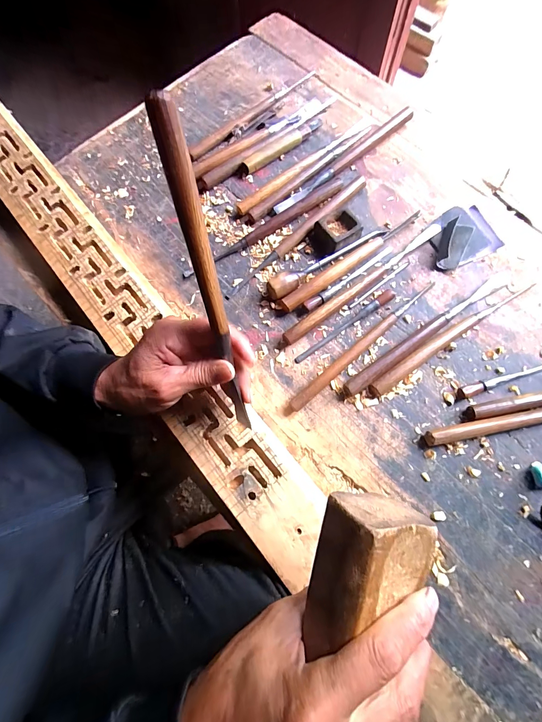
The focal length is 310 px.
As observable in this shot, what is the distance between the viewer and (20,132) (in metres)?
0.465

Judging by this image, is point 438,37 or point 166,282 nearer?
point 166,282

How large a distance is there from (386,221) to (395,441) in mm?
296

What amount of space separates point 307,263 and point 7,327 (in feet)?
1.137

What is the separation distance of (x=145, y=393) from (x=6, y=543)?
14.9 cm

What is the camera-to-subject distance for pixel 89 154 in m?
0.490

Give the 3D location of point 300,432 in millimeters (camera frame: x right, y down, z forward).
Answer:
(35, 83, 358)

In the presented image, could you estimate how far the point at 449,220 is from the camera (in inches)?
16.18

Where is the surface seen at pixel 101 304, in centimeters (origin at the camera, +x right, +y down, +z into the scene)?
(-20.6, -6.9, 38.3)

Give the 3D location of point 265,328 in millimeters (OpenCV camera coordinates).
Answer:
(-5, -41, 396)

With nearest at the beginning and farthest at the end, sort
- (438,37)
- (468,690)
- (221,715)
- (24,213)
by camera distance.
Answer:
(221,715) < (468,690) < (24,213) < (438,37)

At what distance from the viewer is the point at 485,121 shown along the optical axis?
1358 mm

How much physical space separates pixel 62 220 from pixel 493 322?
0.572 m

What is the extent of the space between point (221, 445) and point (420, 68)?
150.5cm

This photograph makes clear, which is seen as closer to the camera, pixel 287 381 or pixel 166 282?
pixel 287 381

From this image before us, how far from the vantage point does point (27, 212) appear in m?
0.424

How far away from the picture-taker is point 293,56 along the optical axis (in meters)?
0.532

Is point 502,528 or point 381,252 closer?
point 502,528

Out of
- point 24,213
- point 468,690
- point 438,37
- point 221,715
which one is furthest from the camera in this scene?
point 438,37

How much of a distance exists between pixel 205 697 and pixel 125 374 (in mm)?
224

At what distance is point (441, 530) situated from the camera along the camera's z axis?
323 mm

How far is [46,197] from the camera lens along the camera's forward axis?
0.426 m

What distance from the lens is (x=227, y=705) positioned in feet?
0.567
